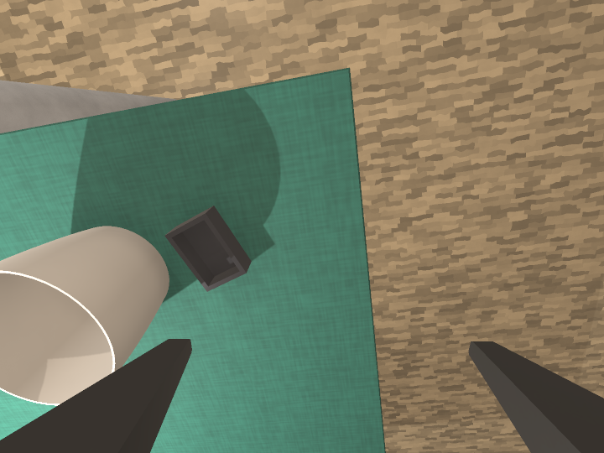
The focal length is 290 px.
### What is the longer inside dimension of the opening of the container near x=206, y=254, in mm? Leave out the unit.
76

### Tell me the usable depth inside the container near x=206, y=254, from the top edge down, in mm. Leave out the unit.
25

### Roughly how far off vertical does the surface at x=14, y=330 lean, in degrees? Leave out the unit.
4

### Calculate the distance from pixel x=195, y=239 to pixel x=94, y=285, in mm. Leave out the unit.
121

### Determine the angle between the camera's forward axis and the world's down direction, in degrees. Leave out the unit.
21

